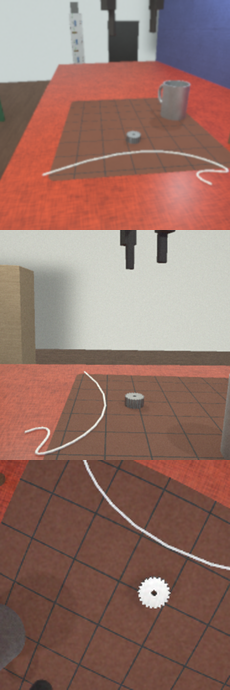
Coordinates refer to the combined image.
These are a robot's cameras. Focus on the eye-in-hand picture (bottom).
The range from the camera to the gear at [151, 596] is 0.346 m.
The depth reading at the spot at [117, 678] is 0.379 m.
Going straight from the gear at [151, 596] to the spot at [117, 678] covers 0.115 m.
